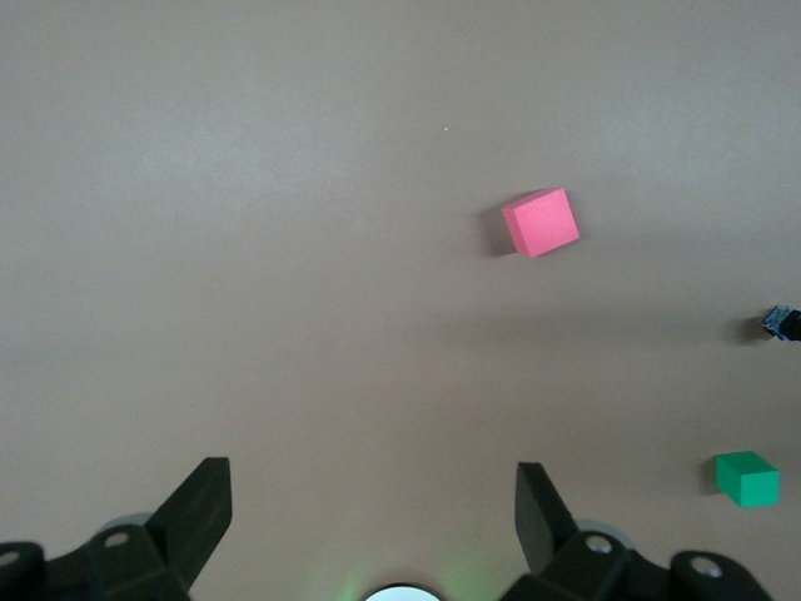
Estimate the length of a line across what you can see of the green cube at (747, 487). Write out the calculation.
Physical size ≈ 7.4 cm
Endpoints: (747, 451), (747, 507)
Apparent size = 507 - 451 = 56 px
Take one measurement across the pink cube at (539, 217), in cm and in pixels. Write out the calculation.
Physical size ≈ 6.4 cm
Endpoints: (531, 195), (551, 249)
Apparent size = √((551 - 531)² + (249 - 195)²) = 58 px
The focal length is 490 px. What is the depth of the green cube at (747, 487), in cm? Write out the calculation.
Depth = focal length · physical size / apparent size = 490 · 7.4 / 56 = 64.8 cm
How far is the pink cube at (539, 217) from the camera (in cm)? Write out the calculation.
Depth = focal length · physical size / apparent size = 490 · 6.4 / 58 = 54.1 cm
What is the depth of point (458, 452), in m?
0.66
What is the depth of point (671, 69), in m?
0.56
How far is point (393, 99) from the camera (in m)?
0.56
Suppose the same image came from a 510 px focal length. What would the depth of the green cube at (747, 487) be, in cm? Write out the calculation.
Depth = focal length · physical size / apparent size = 510 · 7.4 / 56 = 67.4 cm
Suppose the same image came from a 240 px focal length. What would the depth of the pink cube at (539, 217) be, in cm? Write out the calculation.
Depth = focal length · physical size / apparent size = 240 · 6.4 / 58 = 26.5 cm
